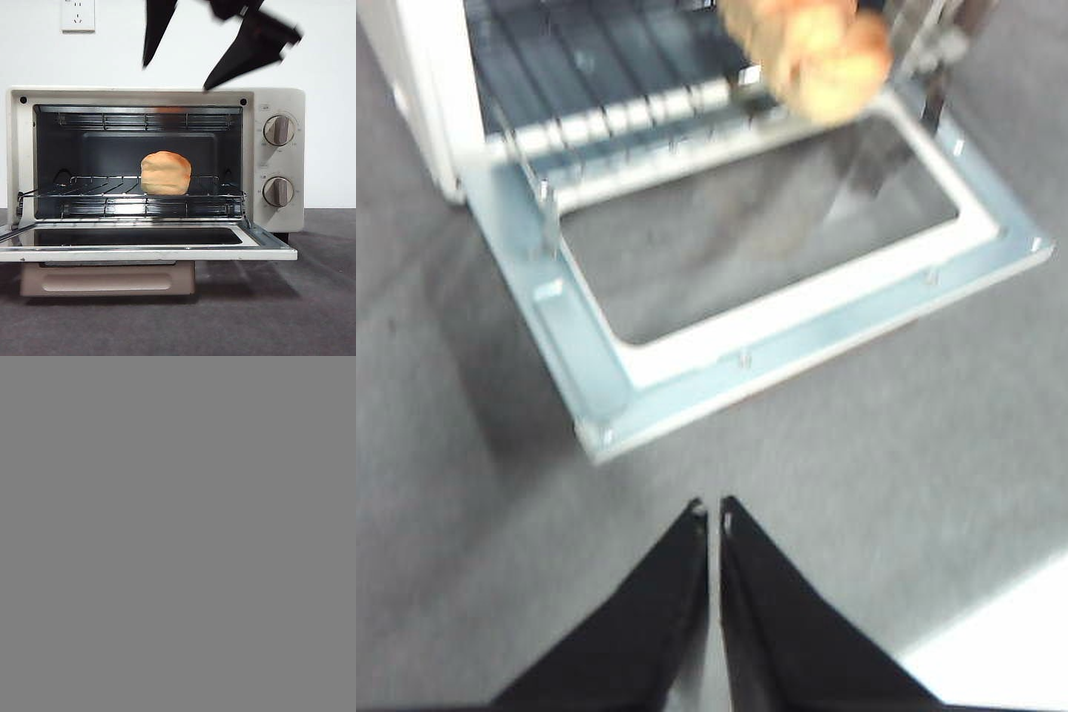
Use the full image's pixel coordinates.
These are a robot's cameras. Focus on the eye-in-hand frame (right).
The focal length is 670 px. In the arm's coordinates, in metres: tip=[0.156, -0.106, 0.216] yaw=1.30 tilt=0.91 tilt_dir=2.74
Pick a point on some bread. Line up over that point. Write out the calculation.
Bread: pixel (816, 51)
Going straight down, the gripper lands at: (645, 642)
Error right in the image ≈ 0.060 m
Error up in the image ≈ 0.242 m
Image right, in the arm's axes = (cos(yaw), sin(yaw)) = (cos(1.30), sin(1.30)) = (0.267, 0.964)
Image up, in the arm's axes = (-sin(yaw), cos(yaw)) = (-0.964, 0.267)
Move = error right × image right + error up × image up = 0.060 × (0.267, 0.964) + 0.242 × (-0.964, 0.267) = (-0.217, 0.122) m
New position = tip + move = (0.156, -0.106) + (-0.217, 0.122) = (-0.061, 0.016) m
Length of the move = √((-0.217)² + 0.122²) = 0.249 m
Already lined up (within 0.02 m)? 0.249 ≥ 0.02, so no
